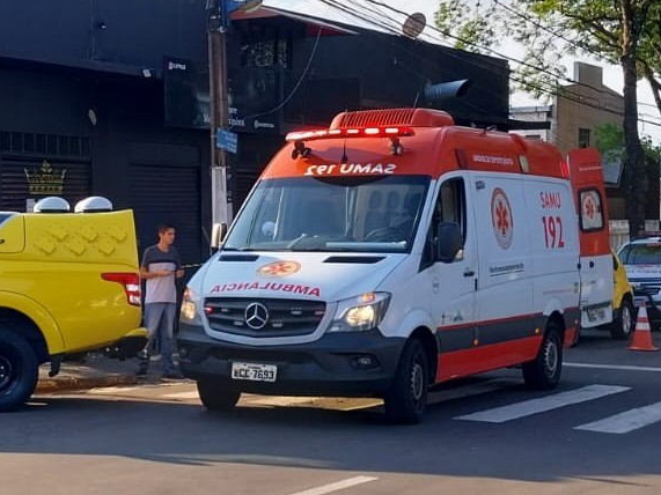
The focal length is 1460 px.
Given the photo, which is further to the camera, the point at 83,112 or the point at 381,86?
the point at 381,86

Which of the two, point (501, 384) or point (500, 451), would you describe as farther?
point (501, 384)

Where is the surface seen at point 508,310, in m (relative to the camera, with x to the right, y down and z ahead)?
(1.68, 0.61, 14.42)

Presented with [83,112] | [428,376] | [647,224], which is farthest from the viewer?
[647,224]

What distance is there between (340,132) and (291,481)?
16.3 ft

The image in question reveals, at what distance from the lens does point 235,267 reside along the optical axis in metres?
12.6

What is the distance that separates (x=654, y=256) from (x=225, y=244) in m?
16.2

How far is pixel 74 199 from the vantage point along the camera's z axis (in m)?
23.1

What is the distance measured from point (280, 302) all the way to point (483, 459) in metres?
2.18

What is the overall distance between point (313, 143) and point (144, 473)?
475cm

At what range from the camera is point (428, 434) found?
1214 cm

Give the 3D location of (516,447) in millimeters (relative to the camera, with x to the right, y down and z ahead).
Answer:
(1419, 1543, 11611)

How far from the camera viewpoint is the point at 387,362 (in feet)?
39.3

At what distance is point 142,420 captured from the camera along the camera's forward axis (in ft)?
41.4

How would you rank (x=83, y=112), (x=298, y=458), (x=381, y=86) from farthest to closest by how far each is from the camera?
(x=381, y=86)
(x=83, y=112)
(x=298, y=458)

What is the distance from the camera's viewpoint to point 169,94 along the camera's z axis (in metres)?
23.4

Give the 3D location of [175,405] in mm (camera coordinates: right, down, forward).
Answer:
(-1468, 1504, 13850)

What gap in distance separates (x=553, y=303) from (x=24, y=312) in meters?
5.79

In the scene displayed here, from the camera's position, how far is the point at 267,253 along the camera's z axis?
12.8m

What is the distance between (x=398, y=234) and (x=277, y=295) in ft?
4.37

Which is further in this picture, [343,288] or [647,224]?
[647,224]

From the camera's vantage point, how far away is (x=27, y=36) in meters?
21.8

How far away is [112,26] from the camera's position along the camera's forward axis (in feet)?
77.5
